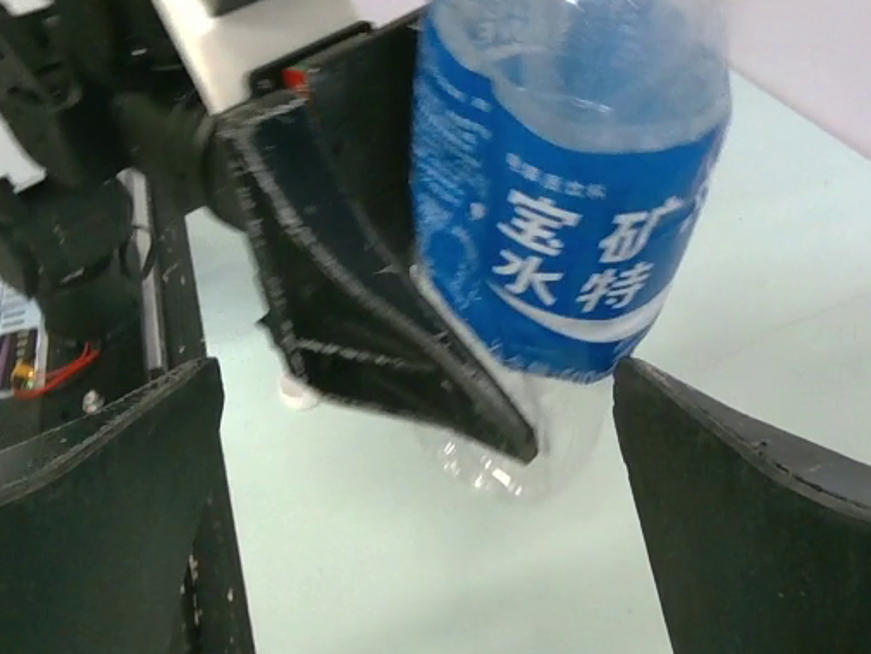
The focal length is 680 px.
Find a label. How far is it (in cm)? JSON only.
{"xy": [553, 246], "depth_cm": 12.3}
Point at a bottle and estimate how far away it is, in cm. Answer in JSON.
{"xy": [572, 88], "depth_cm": 10.4}
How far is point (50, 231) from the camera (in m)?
0.42
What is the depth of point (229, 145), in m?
0.17
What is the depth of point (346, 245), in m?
0.18
